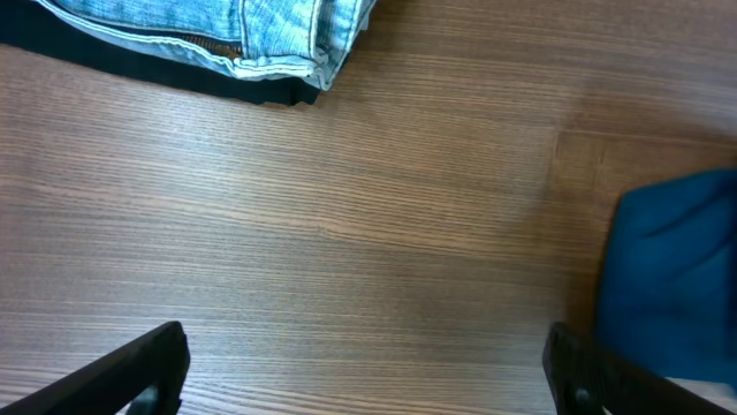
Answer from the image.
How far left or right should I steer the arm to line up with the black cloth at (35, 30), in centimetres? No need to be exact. 21 cm left.
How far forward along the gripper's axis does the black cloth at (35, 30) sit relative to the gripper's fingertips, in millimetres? 186 mm.
